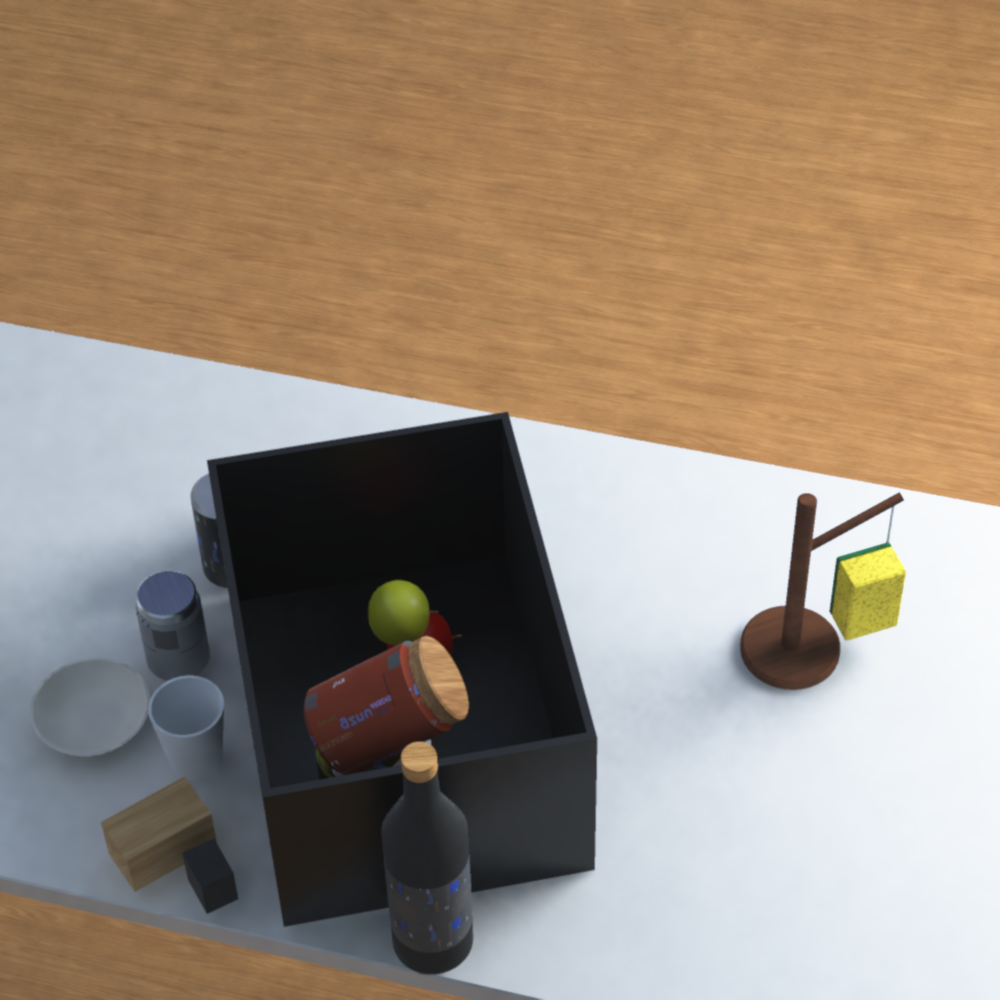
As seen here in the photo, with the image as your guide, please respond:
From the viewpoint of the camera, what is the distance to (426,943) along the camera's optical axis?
2.280 metres

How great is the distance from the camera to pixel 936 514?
8.755 ft

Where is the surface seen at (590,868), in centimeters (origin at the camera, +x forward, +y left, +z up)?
(238.9, -8.6, -35.1)

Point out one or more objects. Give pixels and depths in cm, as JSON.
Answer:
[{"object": "bottle", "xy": [427, 870], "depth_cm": 218.5}, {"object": "bowl", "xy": [90, 706], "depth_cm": 252.2}]

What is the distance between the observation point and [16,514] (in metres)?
2.692

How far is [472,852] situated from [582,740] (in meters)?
0.182

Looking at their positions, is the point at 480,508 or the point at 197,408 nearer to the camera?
the point at 480,508

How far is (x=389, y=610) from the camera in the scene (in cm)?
243.8

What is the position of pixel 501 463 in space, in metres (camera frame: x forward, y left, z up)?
(2.524, -0.002, 0.037)

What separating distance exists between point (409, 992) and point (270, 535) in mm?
900

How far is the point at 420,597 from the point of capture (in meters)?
2.452

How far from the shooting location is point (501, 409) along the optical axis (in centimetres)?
384.9

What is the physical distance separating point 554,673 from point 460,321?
1.649 meters

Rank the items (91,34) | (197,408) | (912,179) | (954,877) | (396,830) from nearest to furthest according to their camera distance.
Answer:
(396,830)
(954,877)
(197,408)
(912,179)
(91,34)

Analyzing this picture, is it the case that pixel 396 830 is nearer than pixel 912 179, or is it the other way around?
pixel 396 830

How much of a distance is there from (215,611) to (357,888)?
1.309 feet

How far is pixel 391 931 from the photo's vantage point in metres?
2.325

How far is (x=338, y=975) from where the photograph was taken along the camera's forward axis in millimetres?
3221
